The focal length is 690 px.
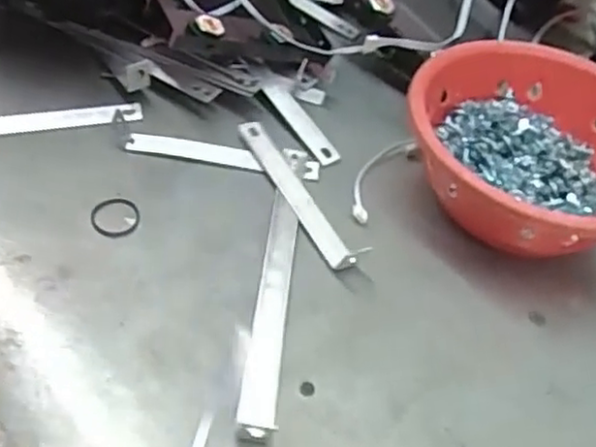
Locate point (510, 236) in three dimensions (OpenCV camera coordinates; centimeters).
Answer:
(13.2, 0.7, 43.5)

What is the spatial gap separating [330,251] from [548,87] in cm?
22.1

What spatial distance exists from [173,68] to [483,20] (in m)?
0.296

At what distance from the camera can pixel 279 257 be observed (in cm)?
44.3

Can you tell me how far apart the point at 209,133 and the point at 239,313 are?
168mm

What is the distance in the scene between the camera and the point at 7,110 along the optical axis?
50.5 cm

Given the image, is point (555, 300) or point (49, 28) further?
point (49, 28)

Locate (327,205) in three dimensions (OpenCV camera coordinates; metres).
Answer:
(0.020, -0.013, 0.486)

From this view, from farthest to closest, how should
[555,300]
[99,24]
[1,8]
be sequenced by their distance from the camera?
[1,8] > [99,24] > [555,300]

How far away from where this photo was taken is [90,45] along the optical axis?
572 mm

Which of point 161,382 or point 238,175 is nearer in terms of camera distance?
point 161,382

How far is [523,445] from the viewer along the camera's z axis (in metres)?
0.387

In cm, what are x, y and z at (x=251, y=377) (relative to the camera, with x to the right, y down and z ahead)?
(-2.6, 8.4, 38.3)

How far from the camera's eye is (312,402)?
386 mm

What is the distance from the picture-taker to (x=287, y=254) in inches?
17.56

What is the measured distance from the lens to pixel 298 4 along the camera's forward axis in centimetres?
66.8

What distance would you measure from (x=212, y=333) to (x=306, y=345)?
55 millimetres

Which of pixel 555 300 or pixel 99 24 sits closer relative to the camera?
pixel 555 300

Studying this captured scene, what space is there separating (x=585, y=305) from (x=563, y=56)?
17.8cm

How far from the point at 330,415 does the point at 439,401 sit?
0.206ft

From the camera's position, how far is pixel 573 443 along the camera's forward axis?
1.282ft

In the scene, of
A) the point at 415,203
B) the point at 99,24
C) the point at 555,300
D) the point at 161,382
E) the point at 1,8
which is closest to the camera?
the point at 161,382

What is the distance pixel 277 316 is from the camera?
41.8cm
